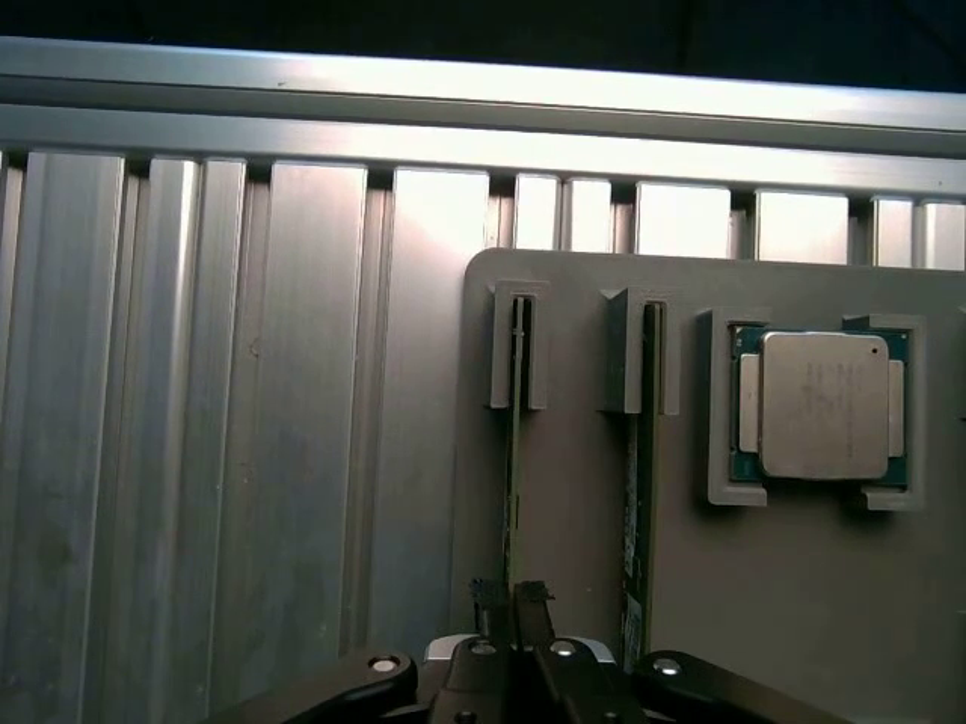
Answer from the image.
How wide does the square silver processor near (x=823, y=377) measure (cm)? 4 centimeters
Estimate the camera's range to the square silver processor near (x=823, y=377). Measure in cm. 17 centimeters
